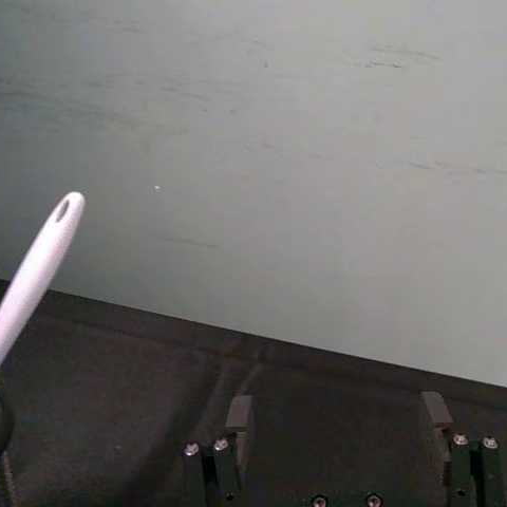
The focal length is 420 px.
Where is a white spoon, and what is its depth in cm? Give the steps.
Pixel: (37, 269)
Opposite edges: (7, 292), (35, 308)
Apparent size = √((35 - 7)² + (308 - 292)²) = 32 px
Actual size ≈ 1.1 cm
Depth = focal length · actual size / apparent size = 420 · 1.1 / 32 = 14.4 cm
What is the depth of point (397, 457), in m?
0.300
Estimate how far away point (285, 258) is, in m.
0.705
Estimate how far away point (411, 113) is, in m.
0.583
